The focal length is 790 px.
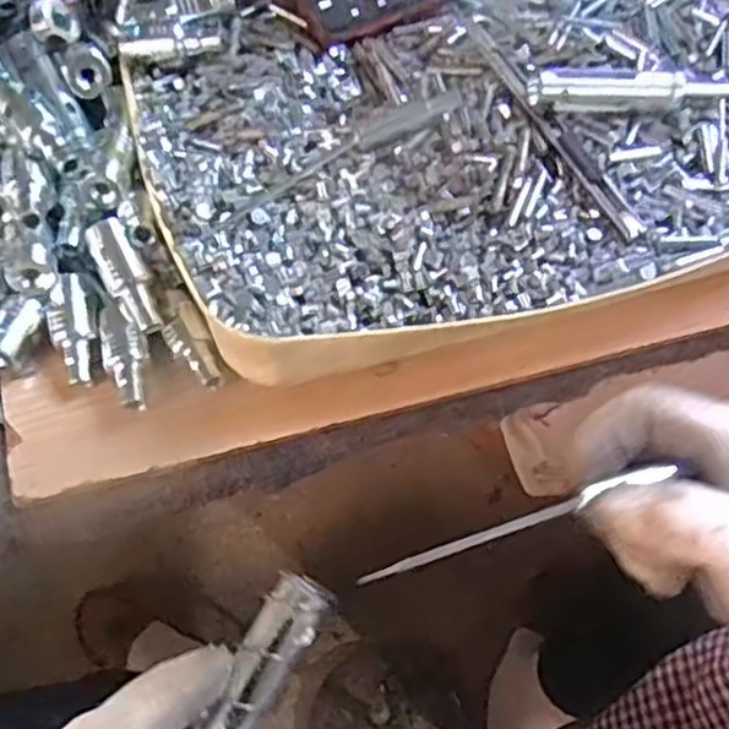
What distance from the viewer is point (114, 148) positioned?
383 millimetres

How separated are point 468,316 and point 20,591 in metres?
0.730

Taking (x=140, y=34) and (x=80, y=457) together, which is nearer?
(x=80, y=457)

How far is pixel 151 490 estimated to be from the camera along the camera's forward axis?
361 millimetres

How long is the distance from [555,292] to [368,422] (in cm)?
10.3

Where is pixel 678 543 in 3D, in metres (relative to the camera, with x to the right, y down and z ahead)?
(0.101, 0.057, 0.244)

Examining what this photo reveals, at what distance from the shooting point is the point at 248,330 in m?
0.336

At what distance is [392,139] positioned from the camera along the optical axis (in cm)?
37.4

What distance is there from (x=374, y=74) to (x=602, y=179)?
125 millimetres

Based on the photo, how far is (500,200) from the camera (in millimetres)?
373

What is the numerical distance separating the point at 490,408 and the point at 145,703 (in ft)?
0.720

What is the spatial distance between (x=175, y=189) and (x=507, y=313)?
16.0cm

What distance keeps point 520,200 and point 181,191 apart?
15.4cm

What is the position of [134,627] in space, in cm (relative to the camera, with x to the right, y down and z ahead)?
(-25.4, 29.1, 84.1)

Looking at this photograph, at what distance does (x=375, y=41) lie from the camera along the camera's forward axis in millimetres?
420

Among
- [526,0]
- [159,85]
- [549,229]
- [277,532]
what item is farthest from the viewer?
[277,532]

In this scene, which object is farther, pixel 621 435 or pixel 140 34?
pixel 140 34

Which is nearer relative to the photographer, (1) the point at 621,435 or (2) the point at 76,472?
(1) the point at 621,435

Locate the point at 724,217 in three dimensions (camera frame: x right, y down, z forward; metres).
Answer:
(0.172, -0.069, 0.385)

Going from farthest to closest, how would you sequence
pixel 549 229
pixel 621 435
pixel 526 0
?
1. pixel 526 0
2. pixel 549 229
3. pixel 621 435

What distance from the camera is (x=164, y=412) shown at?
37.0 cm

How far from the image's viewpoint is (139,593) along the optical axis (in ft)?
2.808

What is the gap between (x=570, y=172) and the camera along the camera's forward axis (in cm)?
38.3
